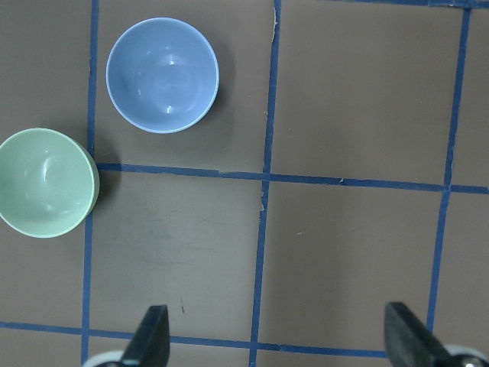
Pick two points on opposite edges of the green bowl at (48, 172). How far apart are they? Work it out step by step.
True span ≈ 13.3 cm
Opposite edges: (49, 129), (49, 237)
Apparent span = 237 − 129 = 108 px
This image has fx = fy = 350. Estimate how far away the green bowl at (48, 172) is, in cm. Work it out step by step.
Depth = focal length × true span / apparent span = 350 × 13.3 / 108 = 43.1 cm
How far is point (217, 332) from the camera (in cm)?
49.9
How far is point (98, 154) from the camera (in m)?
0.485
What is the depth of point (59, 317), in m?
0.505
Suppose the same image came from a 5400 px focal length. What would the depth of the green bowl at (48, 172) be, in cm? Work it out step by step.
Depth = focal length × true span / apparent span = 5400 × 13.3 / 108 = 665.0 cm
